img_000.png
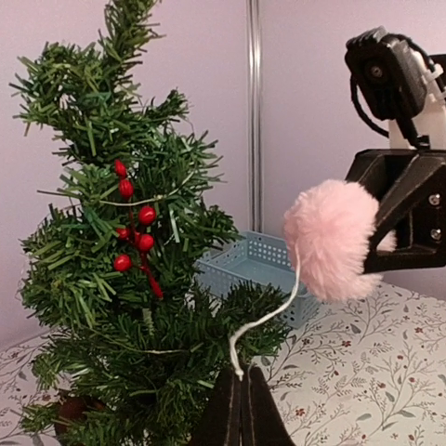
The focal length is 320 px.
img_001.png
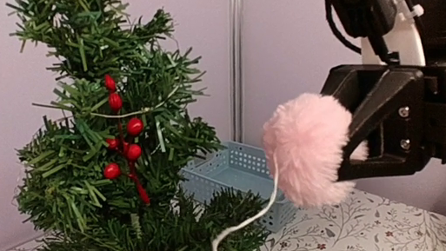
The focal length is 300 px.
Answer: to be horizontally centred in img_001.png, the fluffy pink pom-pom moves left.
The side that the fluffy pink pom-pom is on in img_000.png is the right.
